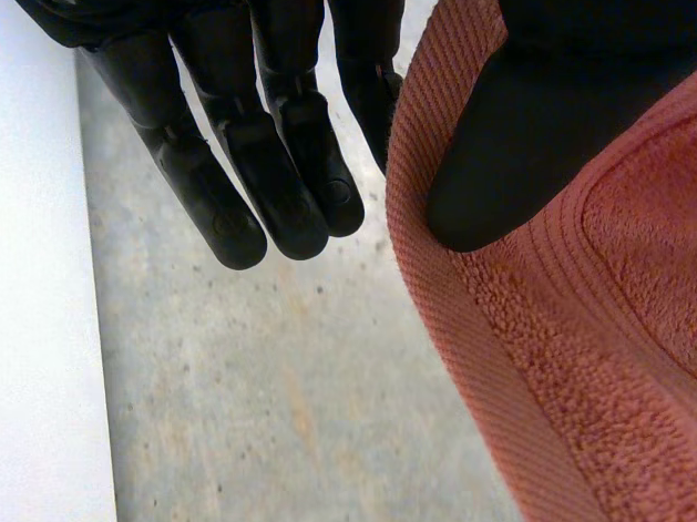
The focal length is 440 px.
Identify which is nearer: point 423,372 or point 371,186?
point 423,372

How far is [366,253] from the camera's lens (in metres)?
0.601

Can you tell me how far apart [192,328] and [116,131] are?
0.454m

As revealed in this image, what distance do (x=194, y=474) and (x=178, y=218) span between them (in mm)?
372

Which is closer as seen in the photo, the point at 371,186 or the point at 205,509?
the point at 205,509

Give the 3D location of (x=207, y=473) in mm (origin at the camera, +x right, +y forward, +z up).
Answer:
(-157, 481, -238)

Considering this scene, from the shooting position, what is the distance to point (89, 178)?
2.448ft

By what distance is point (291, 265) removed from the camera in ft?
1.989

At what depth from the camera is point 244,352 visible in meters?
0.549

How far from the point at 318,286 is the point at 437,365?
18.5cm

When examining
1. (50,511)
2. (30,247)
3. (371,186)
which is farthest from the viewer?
(371,186)

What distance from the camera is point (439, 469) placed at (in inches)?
17.94

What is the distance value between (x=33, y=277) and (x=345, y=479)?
43.7 centimetres

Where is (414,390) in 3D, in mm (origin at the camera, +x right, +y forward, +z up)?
(77, 501, -150)

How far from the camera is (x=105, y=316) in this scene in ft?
1.971

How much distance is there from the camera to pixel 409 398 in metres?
0.496

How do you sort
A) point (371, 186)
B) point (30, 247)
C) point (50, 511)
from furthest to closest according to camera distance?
point (371, 186)
point (30, 247)
point (50, 511)

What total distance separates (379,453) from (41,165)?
608 mm

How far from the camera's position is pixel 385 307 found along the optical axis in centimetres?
55.7

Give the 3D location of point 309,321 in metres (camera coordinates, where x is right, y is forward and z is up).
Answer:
(-0.050, 0.560, -0.078)

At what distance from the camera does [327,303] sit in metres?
0.570

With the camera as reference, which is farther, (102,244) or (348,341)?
(102,244)

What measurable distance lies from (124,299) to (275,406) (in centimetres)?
27.7
